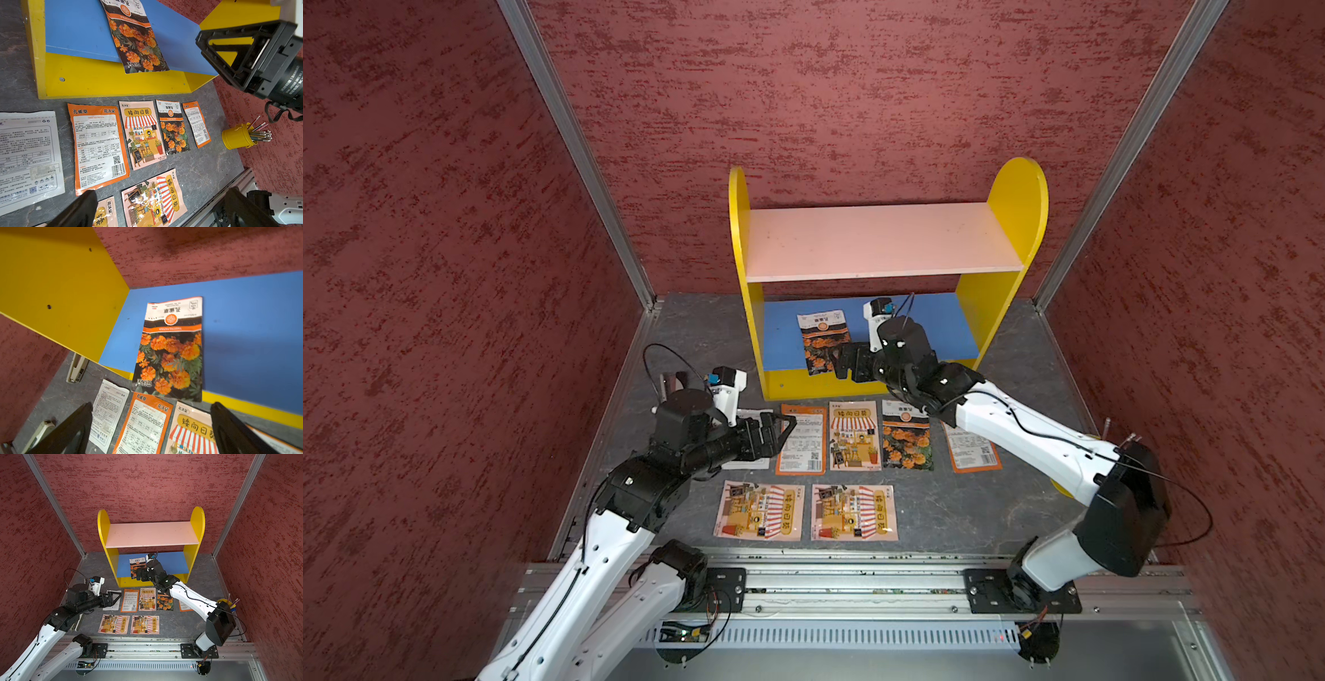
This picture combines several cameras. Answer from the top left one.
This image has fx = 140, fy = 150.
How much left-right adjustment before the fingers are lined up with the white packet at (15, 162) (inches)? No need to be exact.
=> 9 inches left
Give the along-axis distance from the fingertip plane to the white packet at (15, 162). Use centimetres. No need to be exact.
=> approximately 10 centimetres
